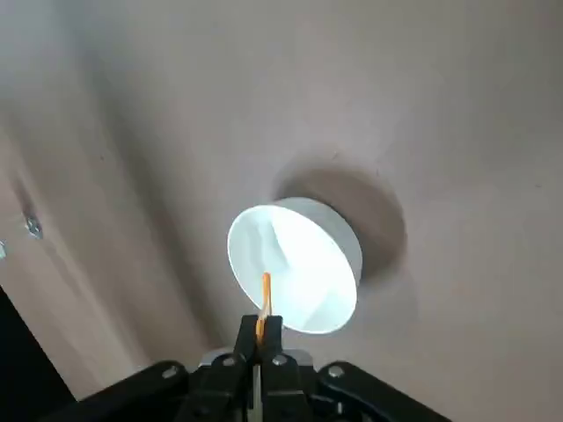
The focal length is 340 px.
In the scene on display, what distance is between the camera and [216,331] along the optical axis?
0.459m

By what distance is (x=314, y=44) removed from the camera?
0.748 ft

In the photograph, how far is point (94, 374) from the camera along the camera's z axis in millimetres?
901

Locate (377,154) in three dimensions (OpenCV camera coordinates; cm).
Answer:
(6.6, -4.1, 23.7)

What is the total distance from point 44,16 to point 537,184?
481 mm

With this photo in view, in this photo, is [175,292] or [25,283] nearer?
[175,292]

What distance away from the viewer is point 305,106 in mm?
251

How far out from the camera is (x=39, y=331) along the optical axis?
1.034 meters

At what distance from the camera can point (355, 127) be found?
0.779 ft

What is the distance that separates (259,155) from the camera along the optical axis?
0.960 ft

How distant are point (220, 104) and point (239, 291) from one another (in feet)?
0.689

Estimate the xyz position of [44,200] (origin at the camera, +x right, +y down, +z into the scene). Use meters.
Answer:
(-0.412, -0.020, 0.584)

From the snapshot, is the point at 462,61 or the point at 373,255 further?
the point at 373,255

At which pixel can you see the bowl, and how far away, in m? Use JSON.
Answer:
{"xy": [295, 265], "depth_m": 0.315}

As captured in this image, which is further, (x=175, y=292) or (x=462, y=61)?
(x=175, y=292)

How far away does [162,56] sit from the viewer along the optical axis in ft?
0.996

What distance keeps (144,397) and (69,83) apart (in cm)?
42.3

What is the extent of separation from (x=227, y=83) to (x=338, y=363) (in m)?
0.239
